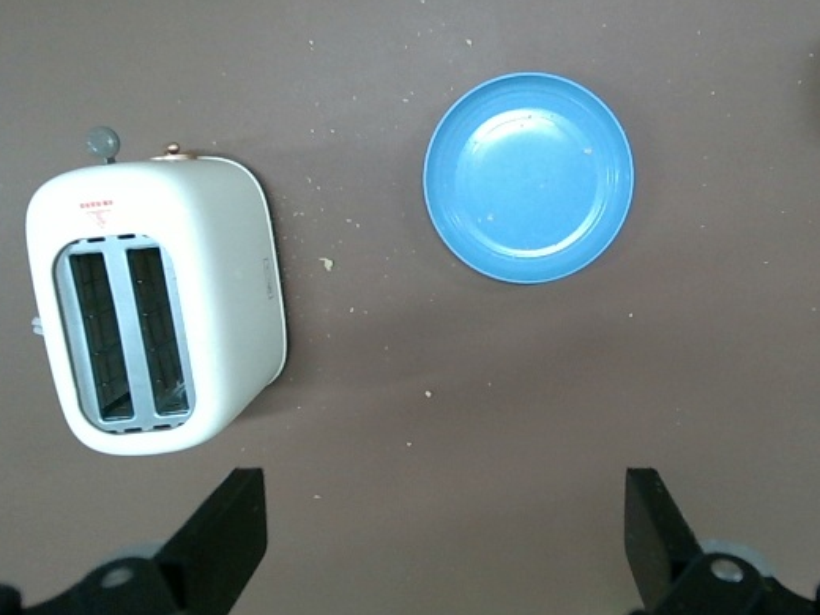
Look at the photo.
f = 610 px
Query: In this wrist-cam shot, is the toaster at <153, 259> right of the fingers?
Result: no
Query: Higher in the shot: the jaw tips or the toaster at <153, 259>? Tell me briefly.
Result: In the shot, the toaster at <153, 259> appears higher than the jaw tips.
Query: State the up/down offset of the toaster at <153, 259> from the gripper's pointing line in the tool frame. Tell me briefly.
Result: 28 mm up in the tool frame.
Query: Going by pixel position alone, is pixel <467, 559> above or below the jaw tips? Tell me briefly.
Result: In the picture, pixel <467, 559> is below the jaw tips.
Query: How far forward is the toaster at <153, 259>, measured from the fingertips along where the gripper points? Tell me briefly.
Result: 302 mm in the pointing direction.
